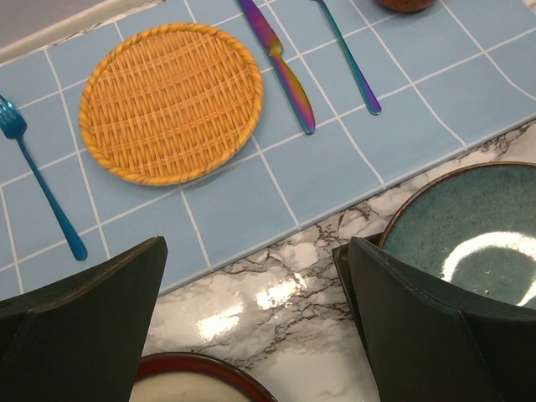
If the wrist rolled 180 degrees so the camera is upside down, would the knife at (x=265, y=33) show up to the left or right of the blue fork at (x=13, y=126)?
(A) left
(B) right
A
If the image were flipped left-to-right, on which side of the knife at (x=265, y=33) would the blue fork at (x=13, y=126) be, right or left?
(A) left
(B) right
B
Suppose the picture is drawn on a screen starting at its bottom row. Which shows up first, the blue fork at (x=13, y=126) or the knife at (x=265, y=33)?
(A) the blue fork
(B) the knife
A
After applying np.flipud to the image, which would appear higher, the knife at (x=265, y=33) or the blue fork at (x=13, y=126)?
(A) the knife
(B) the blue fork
B
